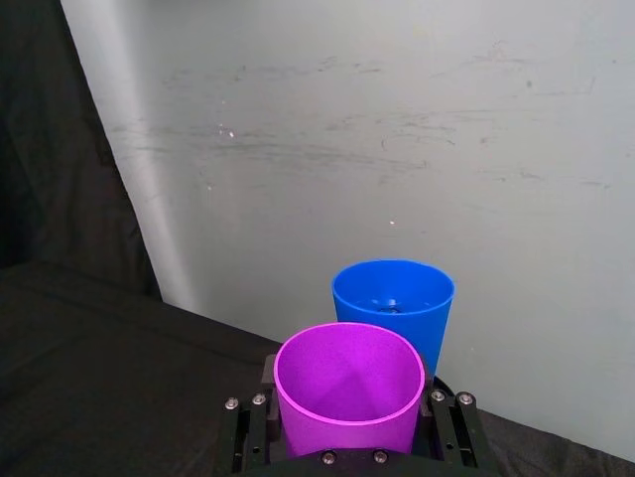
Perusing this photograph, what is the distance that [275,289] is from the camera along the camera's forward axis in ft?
2.794

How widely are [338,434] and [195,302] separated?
991 mm

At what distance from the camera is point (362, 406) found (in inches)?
6.29

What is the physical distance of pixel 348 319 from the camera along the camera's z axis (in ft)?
0.658

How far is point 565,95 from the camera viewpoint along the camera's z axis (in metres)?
0.461

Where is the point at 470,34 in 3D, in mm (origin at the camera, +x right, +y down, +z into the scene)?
(193, -256, 485)

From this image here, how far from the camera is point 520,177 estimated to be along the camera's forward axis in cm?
51.9

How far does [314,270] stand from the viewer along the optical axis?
2.529 feet

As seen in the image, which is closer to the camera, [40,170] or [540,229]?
[540,229]

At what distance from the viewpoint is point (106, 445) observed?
335 mm

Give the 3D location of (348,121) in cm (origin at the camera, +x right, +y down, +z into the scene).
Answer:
(5.0, -18.4, 61.3)

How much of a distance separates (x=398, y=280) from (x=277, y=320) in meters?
0.697

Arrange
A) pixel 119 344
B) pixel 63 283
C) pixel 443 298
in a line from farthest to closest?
1. pixel 63 283
2. pixel 119 344
3. pixel 443 298

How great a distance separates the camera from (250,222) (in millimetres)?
806

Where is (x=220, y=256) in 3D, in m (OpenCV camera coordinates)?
(-0.221, 0.041, 0.902)

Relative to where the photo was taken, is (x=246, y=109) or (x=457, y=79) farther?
(x=246, y=109)

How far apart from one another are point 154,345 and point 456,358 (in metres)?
0.500

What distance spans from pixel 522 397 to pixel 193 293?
77.4cm

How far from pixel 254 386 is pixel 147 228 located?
0.680 metres

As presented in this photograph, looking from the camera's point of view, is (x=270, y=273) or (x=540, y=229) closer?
(x=540, y=229)

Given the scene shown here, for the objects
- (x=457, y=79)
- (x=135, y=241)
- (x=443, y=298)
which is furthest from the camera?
(x=135, y=241)

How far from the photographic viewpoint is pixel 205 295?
100.1 cm

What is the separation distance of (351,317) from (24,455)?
334mm
